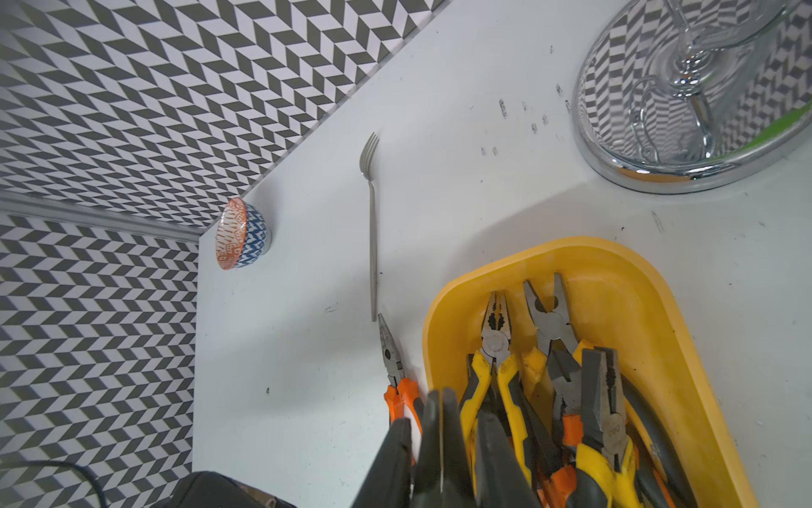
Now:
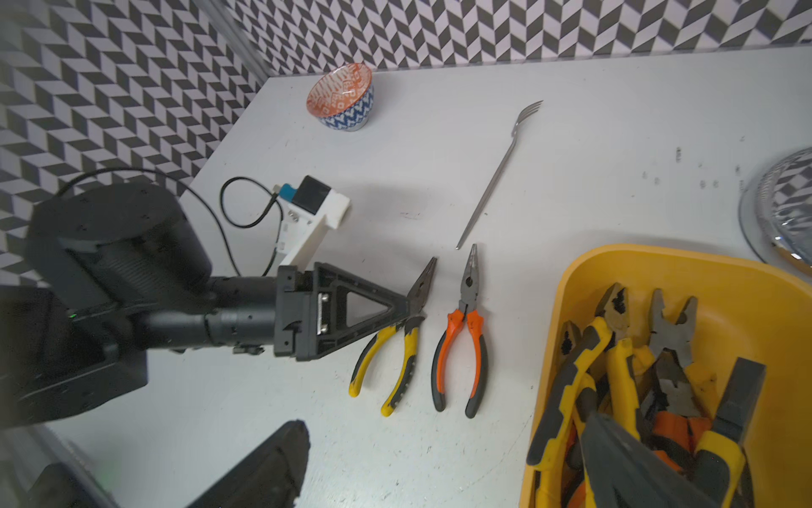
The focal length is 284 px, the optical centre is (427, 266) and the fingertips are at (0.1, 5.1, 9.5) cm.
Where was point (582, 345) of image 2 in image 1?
[464, 396]
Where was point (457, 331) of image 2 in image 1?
[398, 406]
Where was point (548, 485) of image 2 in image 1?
out of view
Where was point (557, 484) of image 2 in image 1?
out of view
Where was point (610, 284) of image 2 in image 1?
[487, 296]
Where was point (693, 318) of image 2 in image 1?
[564, 295]
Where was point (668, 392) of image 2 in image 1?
[562, 391]
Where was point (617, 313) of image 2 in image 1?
[495, 331]
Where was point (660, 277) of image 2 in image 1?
[523, 267]
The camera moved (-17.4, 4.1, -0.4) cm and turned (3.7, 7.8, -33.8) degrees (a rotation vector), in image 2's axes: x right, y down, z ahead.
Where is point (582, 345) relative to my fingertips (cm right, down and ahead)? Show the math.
Same point in image 1: (464, 396)
Lens distortion: small
With the camera's turn undone = (464, 396) rotated by (-3.7, -7.8, 33.8) degrees = (341, 407)
Disparity in x = 341 - 582 = -241 px
Pixels from centre = 341 - 427 = -86 px
Depth = (focal length * move right - pixels from centre * move ahead) / disparity = (284 * (-17.4) - (-86) * (-0.4)) / (-241) = (-4941.6 - 34.4) / (-241) = -4976 / (-241) = 20.6 cm
Right of the camera: about 11.2 cm
Down from the camera: about 5.3 cm
From the fingertips = (right, down, depth) - fingertips = (11.2, 5.3, 20.6) - (0.1, 5.1, 9.5) = (11.1, 0.2, 11.1) cm
Would closing now pinch that exact spot? no
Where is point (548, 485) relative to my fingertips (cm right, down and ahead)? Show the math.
Same point in image 1: out of view, so can't triangulate
Depth: about 18.3 cm
Right of the camera: about 7.7 cm
Down from the camera: about 13.2 cm
From the fingertips = (right, down, depth) - fingertips = (7.7, 13.2, 18.3) - (0.1, 5.1, 9.5) = (7.6, 8.1, 8.8) cm
Would closing now pinch that exact spot? no
